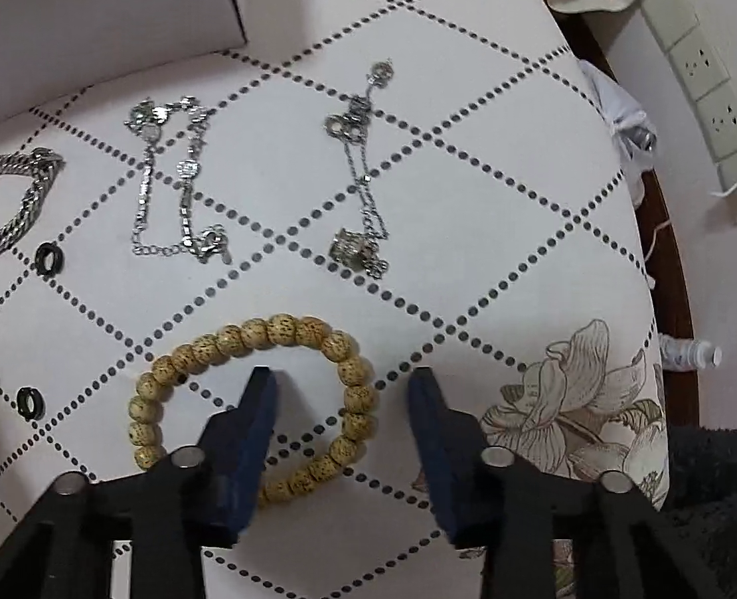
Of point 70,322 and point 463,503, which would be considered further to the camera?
point 70,322

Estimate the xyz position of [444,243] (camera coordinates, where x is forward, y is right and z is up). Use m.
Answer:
(0.136, 0.026, 0.019)

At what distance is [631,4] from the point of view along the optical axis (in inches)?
16.51

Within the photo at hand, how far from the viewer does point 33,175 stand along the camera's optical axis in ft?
0.417

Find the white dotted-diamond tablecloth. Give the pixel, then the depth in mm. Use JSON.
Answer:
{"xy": [510, 196], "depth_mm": 138}

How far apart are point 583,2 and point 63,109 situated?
666 millimetres

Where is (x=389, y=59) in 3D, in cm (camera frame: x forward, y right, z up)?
(14.0, 0.9, 9.3)

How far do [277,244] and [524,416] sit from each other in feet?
0.339

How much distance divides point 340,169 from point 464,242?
0.049m

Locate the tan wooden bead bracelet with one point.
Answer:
[282,331]

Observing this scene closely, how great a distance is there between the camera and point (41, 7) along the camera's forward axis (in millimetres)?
76

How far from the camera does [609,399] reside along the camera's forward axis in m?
0.134

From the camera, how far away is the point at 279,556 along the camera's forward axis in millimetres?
124

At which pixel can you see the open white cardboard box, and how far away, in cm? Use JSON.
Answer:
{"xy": [79, 3], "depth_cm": 8.3}

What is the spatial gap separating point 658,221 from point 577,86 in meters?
0.573

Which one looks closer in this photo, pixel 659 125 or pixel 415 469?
pixel 415 469

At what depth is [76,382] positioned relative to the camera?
0.124 meters

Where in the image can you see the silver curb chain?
(6, 202)

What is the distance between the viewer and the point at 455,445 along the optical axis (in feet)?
0.283

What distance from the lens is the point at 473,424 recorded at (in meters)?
0.094

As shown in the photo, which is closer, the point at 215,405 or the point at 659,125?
the point at 215,405
